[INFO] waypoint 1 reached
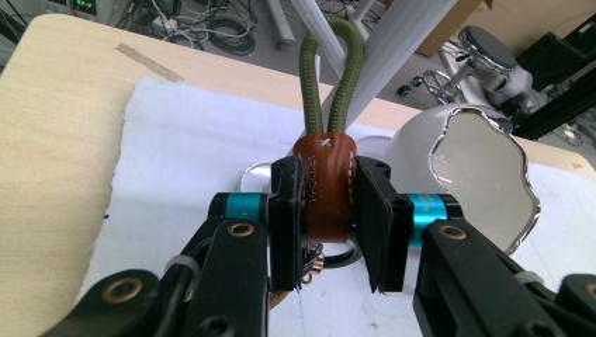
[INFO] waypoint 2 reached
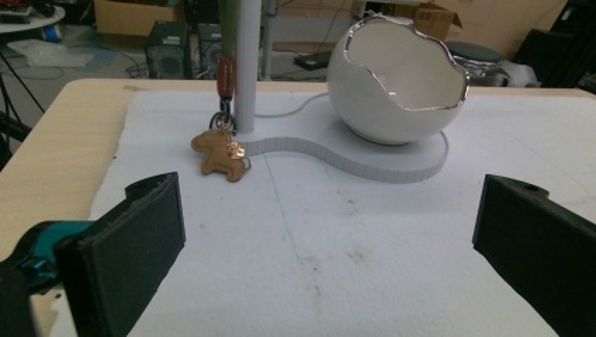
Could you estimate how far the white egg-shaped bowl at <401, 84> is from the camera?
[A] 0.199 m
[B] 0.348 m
[B]

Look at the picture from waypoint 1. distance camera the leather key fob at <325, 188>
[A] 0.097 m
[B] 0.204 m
[A]

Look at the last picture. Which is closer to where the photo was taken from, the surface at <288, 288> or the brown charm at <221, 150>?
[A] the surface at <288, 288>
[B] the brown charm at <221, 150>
[A]

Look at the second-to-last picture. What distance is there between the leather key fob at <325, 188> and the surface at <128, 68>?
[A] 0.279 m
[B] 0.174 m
[A]

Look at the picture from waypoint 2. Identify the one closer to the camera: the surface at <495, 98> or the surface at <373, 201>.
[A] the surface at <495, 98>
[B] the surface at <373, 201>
[B]

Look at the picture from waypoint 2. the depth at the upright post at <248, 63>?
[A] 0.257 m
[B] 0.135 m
[A]

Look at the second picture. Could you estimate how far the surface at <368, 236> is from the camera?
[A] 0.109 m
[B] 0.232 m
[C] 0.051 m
[B]

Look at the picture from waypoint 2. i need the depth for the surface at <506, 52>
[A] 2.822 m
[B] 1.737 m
[A]

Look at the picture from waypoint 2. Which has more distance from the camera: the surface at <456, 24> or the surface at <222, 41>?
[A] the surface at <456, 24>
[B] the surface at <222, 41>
[A]

